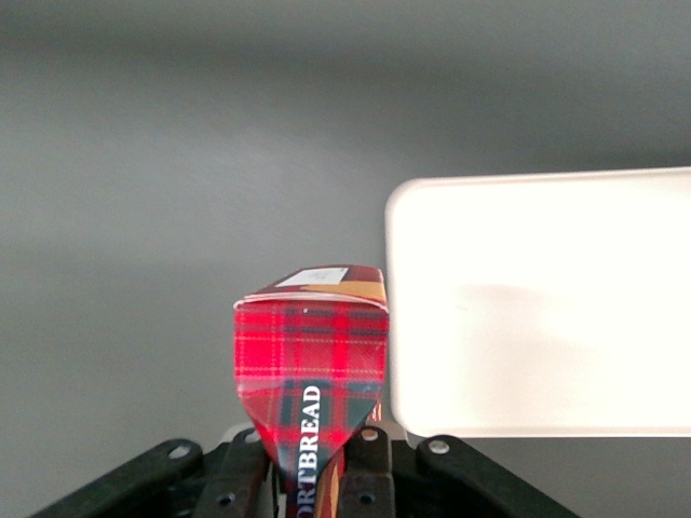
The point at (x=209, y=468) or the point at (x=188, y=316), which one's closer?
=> point at (x=209, y=468)
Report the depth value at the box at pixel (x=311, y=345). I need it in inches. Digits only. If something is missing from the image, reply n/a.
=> 4.1
